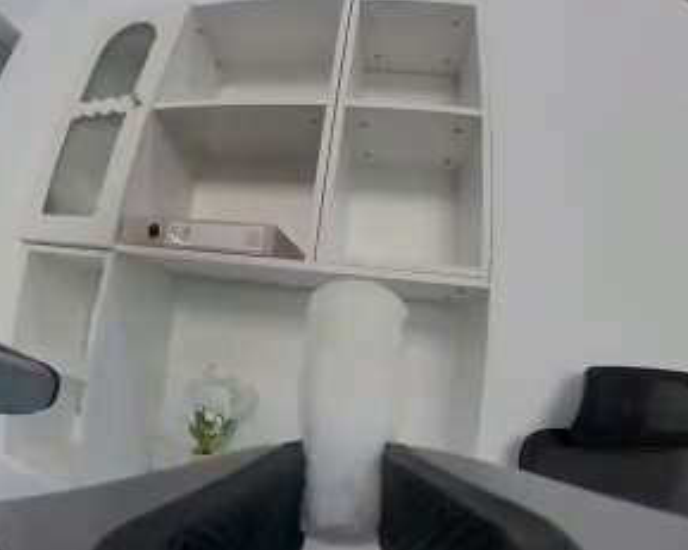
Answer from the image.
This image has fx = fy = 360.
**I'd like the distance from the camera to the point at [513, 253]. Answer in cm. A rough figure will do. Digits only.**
79

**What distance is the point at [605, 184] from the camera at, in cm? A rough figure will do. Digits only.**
79

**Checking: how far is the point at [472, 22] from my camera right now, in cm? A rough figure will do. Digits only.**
70

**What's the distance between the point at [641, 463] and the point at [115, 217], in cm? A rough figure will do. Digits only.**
122

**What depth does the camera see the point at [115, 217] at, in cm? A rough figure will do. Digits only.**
64

